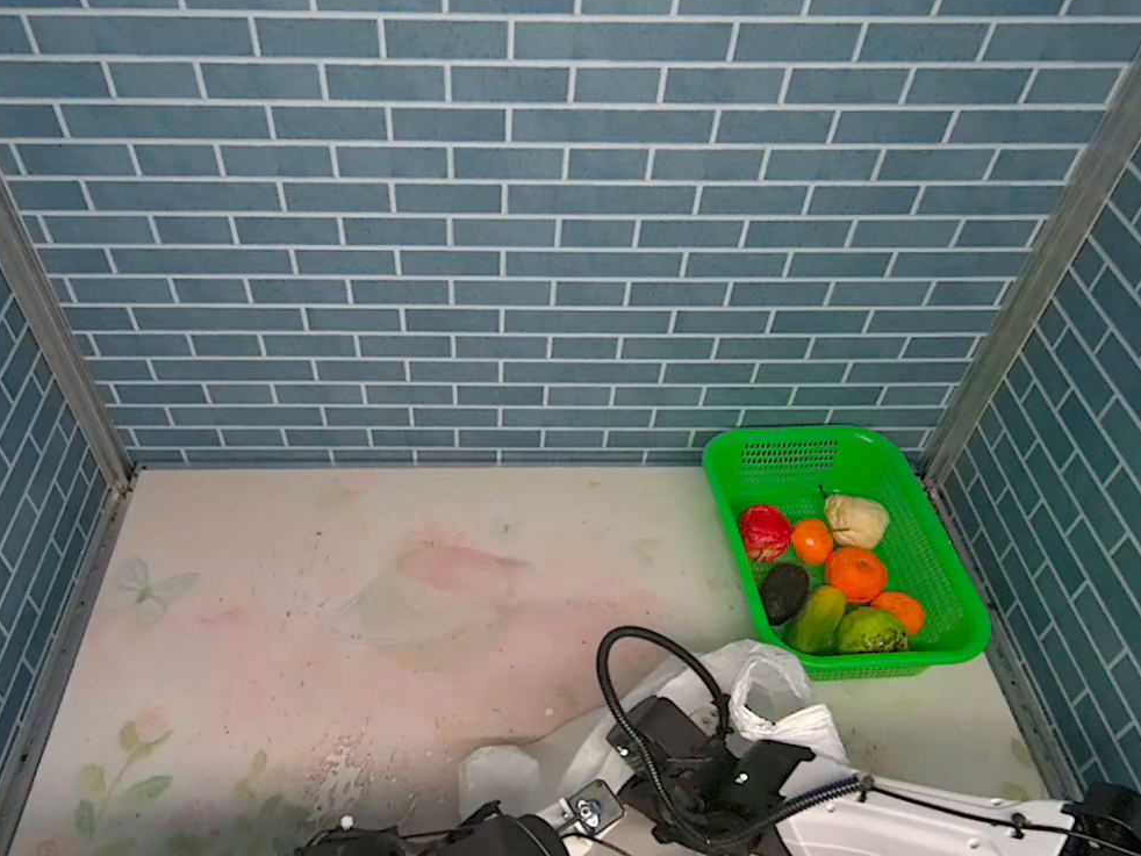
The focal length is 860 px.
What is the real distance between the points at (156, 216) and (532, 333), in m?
0.47
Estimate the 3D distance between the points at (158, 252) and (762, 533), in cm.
81.5
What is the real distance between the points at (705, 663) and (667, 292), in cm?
49.7
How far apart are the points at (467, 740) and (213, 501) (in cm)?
53.3
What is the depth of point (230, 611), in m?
1.08
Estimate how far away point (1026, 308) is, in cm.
105.0
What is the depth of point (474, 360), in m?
1.13
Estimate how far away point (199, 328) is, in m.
1.10
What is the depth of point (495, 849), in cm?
50.8
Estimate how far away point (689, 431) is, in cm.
124.5
